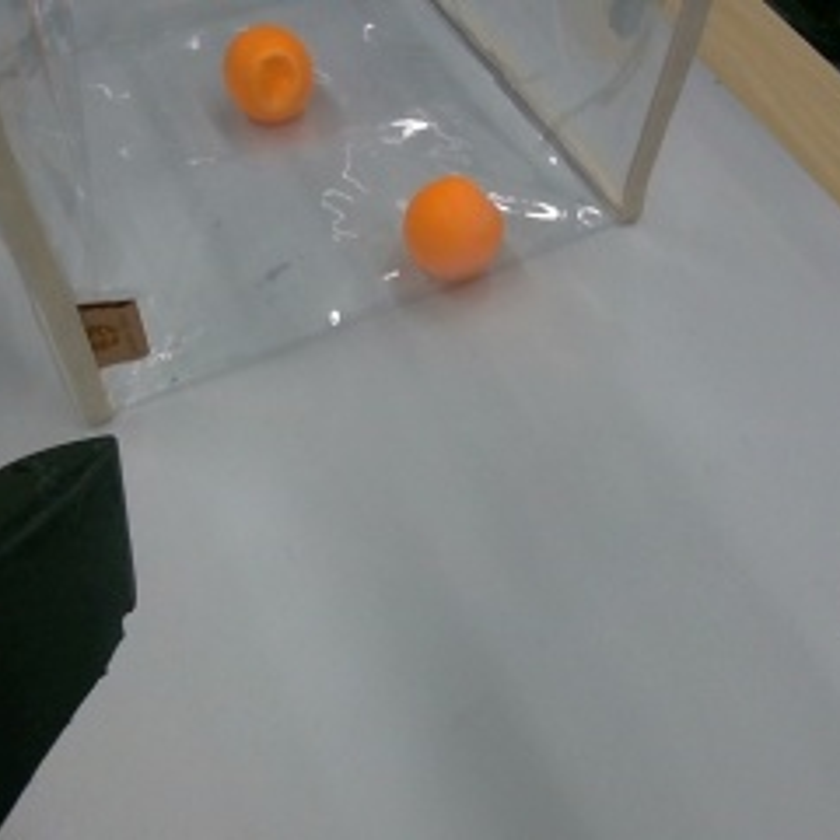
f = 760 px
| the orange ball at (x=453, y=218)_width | 4.0cm. |
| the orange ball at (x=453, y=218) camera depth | 29.6cm. |
